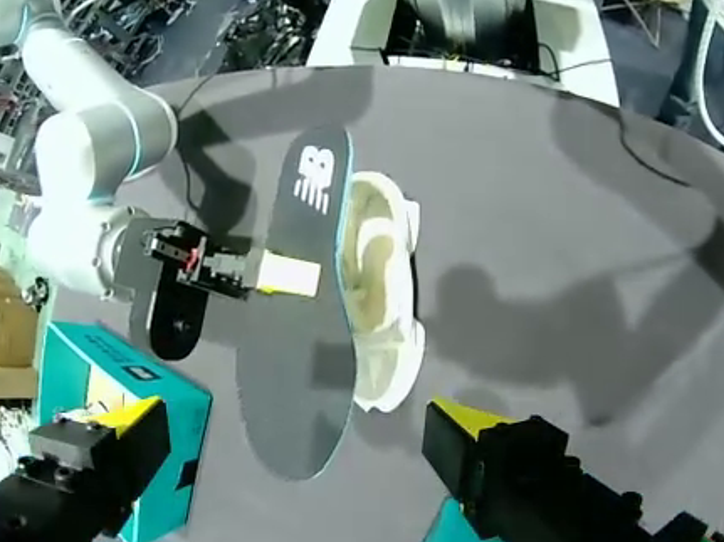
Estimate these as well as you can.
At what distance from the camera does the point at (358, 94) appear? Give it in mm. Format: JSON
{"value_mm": 545}
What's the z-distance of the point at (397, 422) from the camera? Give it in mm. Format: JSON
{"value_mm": 444}
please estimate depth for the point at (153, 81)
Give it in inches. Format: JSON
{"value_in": 73.1}
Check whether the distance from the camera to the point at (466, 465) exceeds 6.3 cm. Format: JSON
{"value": true}
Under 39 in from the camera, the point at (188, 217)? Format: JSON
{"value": true}
